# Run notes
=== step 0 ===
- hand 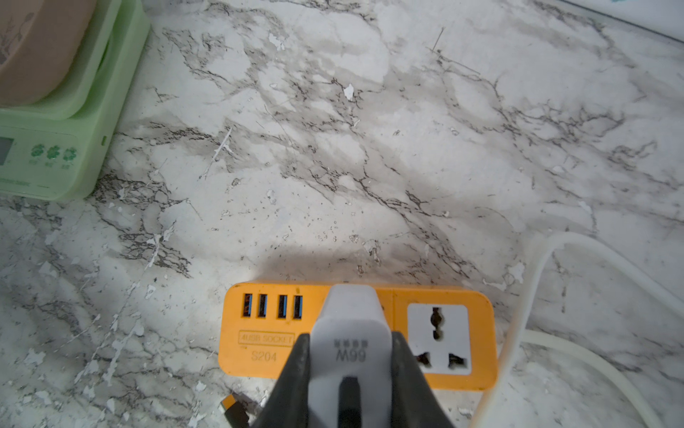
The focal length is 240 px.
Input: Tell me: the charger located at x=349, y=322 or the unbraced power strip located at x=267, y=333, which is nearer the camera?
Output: the charger
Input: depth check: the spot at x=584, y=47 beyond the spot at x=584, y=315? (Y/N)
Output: Y
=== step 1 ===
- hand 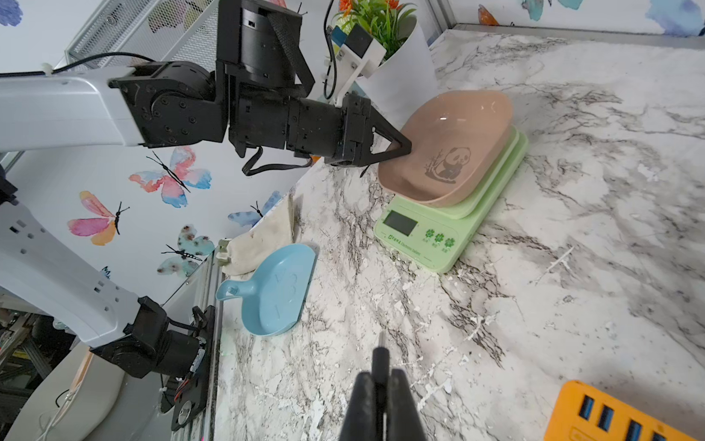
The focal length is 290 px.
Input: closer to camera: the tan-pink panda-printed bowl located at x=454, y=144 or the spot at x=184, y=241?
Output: the tan-pink panda-printed bowl located at x=454, y=144
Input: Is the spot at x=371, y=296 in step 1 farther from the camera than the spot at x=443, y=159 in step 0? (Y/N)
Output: Y
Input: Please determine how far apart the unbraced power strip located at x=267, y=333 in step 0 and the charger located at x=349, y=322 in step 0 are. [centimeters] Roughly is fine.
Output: roughly 7 cm
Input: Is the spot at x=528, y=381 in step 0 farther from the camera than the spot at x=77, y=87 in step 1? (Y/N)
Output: N
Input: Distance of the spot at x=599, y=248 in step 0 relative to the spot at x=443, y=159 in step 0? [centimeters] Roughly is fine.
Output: roughly 12 cm
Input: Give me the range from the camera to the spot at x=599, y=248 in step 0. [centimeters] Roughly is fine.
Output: roughly 17 cm
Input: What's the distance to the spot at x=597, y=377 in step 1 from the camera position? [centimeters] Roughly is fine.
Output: roughly 19 cm
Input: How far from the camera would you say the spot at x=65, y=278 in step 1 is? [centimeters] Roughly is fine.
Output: roughly 38 cm
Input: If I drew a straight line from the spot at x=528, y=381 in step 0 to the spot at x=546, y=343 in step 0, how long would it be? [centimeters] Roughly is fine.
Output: roughly 3 cm
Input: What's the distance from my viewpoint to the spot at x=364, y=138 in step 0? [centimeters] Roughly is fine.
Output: roughly 19 cm
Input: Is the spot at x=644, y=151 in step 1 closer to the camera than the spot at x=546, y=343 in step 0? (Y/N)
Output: N
